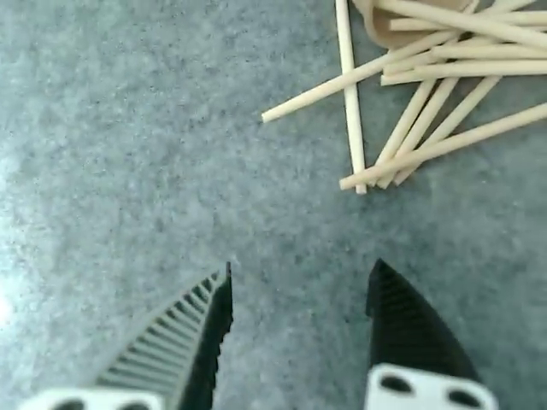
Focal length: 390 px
Which one is farther, camera-wise: the surface at (93, 269) or the surface at (389, 270)?
[A] the surface at (93, 269)
[B] the surface at (389, 270)
[A] the surface at (93, 269)

What's the distance to the surface at (55, 105) from the camera position?
[A] 6.4 in
[B] 12.1 in
[C] 22.8 in
[A] 6.4 in

Find the depth of the surface at (460, 115).
[A] 3.8 in
[B] 2.7 in
[C] 5.4 in
[C] 5.4 in

